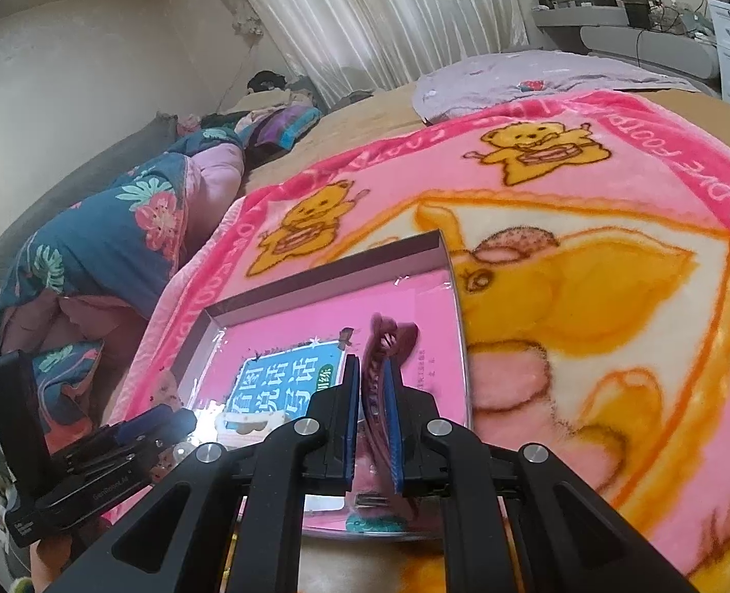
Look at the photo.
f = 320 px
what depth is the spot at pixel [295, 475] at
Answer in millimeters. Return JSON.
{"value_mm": 61}

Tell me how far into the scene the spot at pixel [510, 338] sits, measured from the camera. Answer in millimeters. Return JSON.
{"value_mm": 201}

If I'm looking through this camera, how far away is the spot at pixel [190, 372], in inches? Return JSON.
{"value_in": 12.5}

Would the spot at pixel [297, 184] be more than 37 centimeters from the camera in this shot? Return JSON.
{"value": true}

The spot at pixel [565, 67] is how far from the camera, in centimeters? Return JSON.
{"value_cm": 60.1}

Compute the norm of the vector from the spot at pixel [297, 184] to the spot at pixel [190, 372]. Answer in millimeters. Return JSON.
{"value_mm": 429}

